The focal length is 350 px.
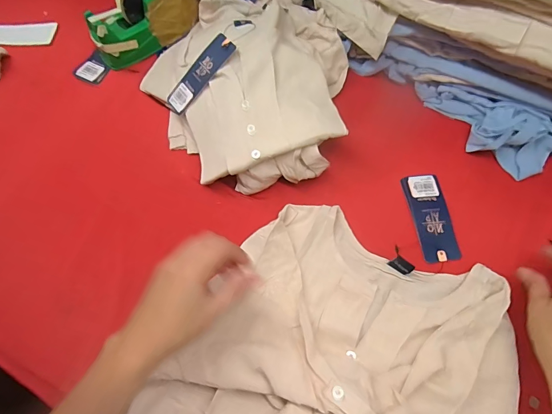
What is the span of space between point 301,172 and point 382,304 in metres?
0.187

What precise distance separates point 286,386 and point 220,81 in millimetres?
378

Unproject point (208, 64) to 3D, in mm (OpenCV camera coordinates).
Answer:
(-91, -195, 489)

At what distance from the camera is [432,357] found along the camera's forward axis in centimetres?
36.2

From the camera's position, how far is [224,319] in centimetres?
38.8

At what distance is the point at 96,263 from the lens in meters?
0.444

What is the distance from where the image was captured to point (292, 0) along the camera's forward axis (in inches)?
24.04

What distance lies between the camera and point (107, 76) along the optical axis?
59.3cm

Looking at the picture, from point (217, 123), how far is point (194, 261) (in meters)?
0.218

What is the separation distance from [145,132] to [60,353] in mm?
307

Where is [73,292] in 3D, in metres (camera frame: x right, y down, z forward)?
(-0.247, 0.105, 0.435)

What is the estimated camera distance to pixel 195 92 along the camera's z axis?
0.495 metres

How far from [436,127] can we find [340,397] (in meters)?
0.384

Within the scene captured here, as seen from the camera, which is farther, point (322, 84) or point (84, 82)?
point (84, 82)

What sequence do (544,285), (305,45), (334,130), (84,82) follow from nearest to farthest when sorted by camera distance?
(544,285), (334,130), (305,45), (84,82)

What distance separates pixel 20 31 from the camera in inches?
25.83

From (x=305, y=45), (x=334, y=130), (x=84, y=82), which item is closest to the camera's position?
(x=334, y=130)

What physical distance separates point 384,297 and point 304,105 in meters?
0.256

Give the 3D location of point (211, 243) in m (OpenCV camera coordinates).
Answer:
(-0.060, 0.034, 0.328)

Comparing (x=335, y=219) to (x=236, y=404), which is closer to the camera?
(x=236, y=404)

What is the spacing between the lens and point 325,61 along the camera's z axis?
53.3 centimetres

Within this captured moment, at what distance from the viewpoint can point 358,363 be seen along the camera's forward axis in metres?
0.365

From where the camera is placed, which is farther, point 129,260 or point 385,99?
point 385,99
